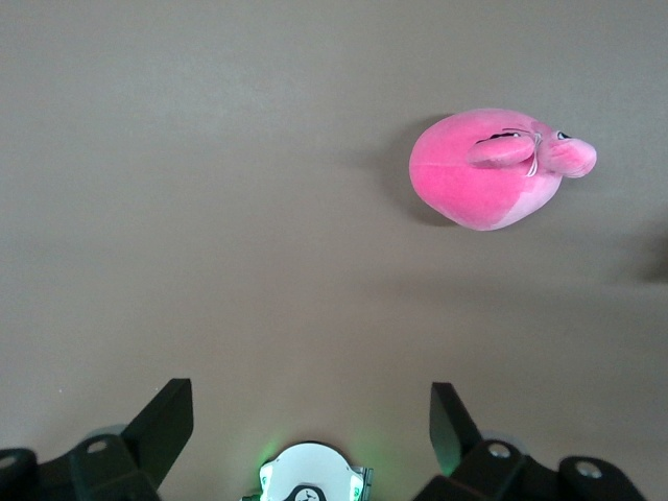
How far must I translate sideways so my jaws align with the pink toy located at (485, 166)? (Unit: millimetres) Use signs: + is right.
167
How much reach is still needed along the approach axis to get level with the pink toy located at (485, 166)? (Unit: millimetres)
276
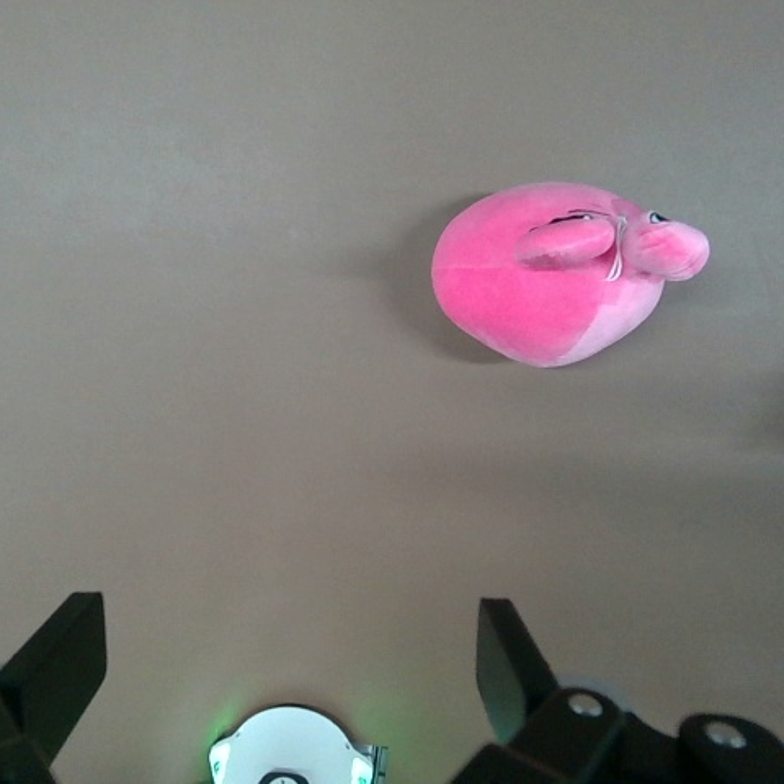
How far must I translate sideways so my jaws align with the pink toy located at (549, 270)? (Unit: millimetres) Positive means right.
167
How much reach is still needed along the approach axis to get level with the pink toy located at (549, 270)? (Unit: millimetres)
304
